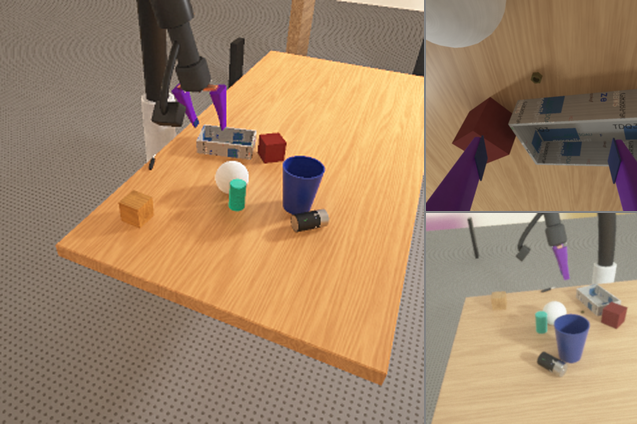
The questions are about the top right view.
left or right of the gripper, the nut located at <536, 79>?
left
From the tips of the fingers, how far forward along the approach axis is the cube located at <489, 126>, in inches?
about 4.2 inches
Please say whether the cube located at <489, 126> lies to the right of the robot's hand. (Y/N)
N
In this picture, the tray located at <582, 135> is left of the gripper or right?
right
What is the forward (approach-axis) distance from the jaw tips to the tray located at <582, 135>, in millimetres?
about 123 millimetres
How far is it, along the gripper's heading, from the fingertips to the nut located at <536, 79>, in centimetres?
about 11.8 centimetres
